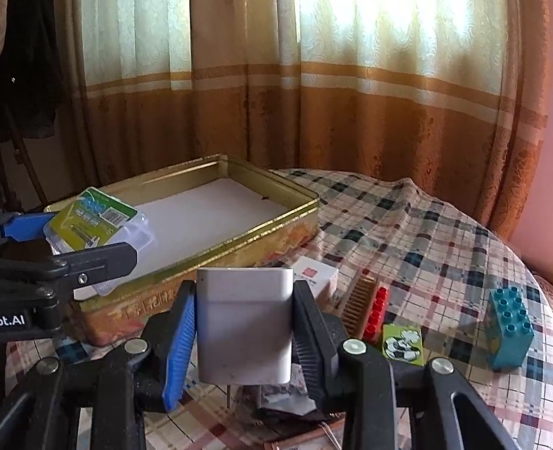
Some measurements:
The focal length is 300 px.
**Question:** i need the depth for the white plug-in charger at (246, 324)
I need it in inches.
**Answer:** 3.9

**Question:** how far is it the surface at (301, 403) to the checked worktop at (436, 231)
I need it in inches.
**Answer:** 12.3

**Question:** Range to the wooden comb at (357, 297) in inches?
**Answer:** 9.1

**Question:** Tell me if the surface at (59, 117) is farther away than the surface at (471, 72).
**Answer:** Yep

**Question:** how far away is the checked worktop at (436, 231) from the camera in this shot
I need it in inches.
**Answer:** 14.5

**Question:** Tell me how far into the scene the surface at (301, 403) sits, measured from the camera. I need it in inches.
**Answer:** 5.6

